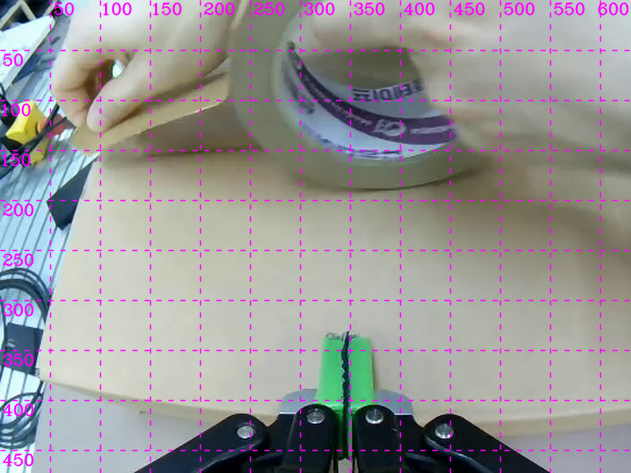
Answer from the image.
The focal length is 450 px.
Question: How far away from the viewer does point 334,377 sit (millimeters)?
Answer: ~123mm.

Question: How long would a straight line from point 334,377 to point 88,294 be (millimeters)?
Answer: ~135mm.

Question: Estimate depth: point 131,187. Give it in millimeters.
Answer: ~223mm.

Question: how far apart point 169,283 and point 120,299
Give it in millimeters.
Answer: ~28mm.

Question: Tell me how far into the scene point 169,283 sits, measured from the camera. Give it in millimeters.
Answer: ~186mm.

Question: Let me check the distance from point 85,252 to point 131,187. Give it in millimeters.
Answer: ~42mm.

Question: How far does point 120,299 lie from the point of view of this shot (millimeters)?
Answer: ~191mm.

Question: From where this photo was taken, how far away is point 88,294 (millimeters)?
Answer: ~195mm.

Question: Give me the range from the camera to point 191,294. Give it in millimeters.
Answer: ~181mm.

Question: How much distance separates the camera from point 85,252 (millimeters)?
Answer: ~207mm.

